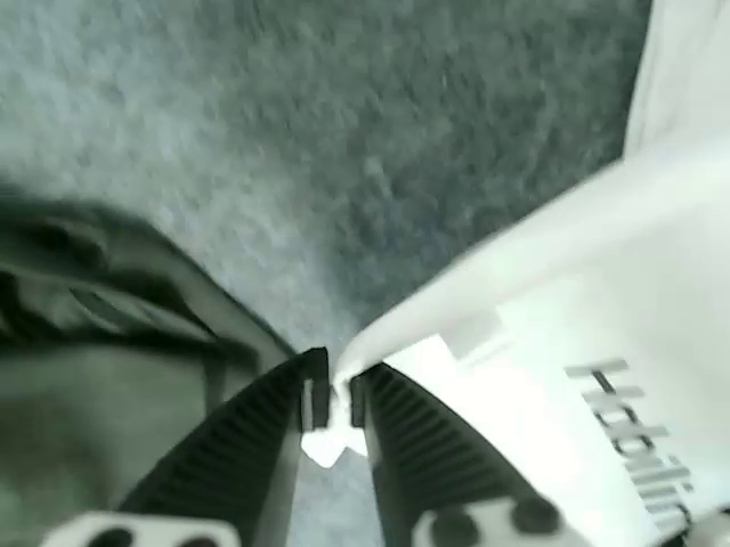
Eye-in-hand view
Camera distance of the surface at [38, 233] (mm)?

151 mm

Depth estimate for the surface at [471, 149], please. [mm]

157 mm

Is the surface at [165, 434] less than 300 mm out from the lens? True or false?

True

Which object has the greater depth, the surface at [411, 70] or the surface at [443, 438]?

The surface at [411, 70]

How far back from the lens is the surface at [241, 446] (mm)?

95 mm

Estimate how far from the lens the surface at [325, 258] is. [mm]

170 mm

Between the surface at [443, 438] and the surface at [471, 149], how far is it (mm)?

92 mm

